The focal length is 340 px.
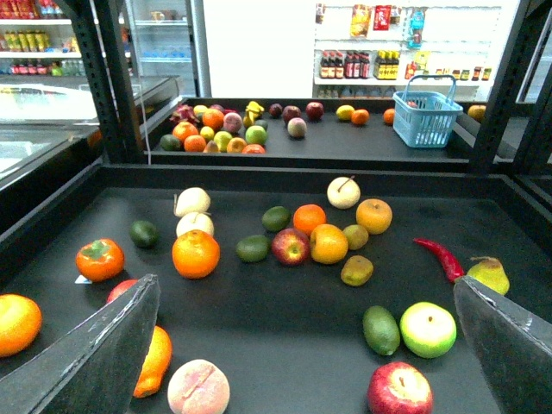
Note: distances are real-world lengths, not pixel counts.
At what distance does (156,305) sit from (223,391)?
1.338ft

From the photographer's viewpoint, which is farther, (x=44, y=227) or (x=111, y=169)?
(x=111, y=169)

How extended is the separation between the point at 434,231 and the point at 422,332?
1.304 ft

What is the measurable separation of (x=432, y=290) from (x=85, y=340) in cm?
71.8

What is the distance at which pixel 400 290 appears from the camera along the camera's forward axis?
68.5 cm

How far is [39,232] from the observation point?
2.556 ft

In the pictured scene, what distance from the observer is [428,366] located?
20.48 inches

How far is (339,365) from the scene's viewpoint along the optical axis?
546 millimetres

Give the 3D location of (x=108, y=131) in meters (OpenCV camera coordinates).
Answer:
(-0.529, -0.251, 1.075)

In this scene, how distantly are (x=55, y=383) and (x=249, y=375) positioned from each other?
520 mm

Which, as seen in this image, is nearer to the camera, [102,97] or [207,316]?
[207,316]

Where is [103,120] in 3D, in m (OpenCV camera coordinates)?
(-0.532, -0.280, 1.054)

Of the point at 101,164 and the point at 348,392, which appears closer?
the point at 348,392

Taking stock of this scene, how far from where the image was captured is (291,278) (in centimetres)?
71.4

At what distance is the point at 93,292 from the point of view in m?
0.674

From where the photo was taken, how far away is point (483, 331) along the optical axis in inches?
3.44

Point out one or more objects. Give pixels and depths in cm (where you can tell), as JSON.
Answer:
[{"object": "orange", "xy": [309, 217], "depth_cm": 79.0}, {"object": "lemon", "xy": [345, 113]}, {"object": "apple", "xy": [291, 247], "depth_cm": 72.4}, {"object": "red chilli", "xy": [443, 259], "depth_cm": 73.4}, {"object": "shelf", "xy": [285, 344], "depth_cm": 58.1}, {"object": "yellow-orange fruit", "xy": [329, 243], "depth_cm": 71.4}]

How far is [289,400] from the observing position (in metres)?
0.496
